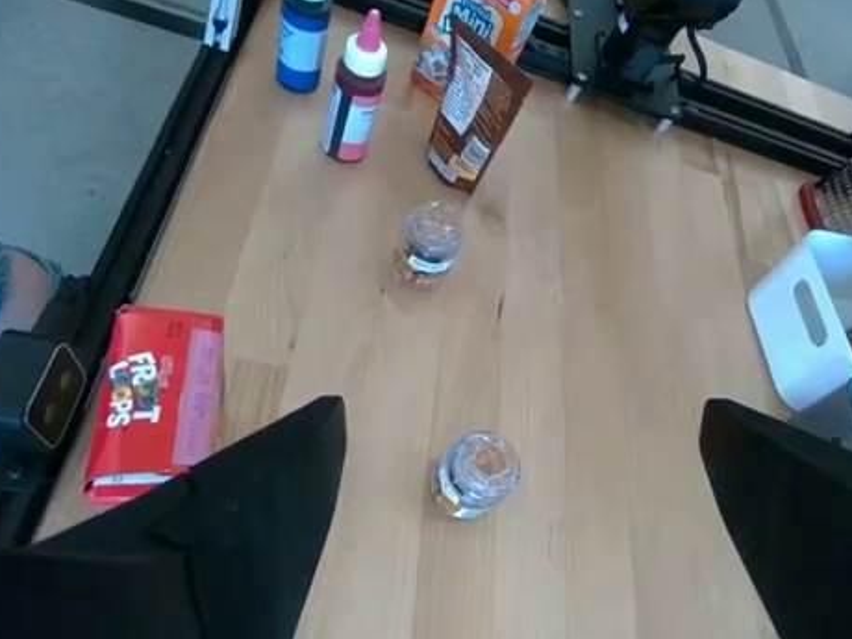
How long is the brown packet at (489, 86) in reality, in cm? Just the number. 11.2
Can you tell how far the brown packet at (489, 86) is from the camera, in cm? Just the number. 42.0
